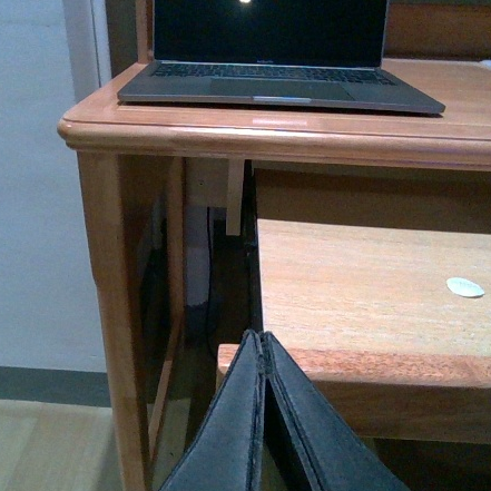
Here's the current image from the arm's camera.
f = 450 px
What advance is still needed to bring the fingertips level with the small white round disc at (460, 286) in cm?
18.1 cm
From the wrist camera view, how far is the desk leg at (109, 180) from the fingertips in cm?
30.3 cm
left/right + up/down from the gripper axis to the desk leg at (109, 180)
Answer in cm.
Left by 9.8 cm / down by 6.4 cm
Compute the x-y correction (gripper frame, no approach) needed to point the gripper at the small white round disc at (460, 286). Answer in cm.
Right by 16.4 cm / down by 10.6 cm
